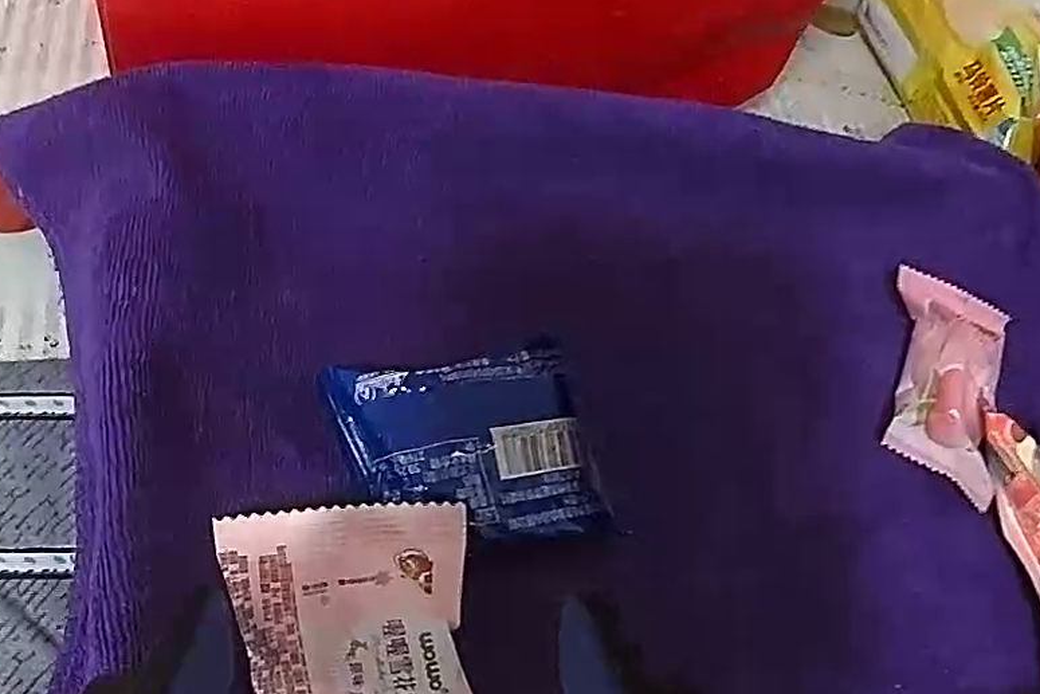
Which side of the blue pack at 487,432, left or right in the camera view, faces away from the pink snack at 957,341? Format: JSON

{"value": "left"}

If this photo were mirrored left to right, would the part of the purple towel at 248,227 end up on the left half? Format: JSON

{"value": "no"}

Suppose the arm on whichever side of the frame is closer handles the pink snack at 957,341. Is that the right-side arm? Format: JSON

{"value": "yes"}

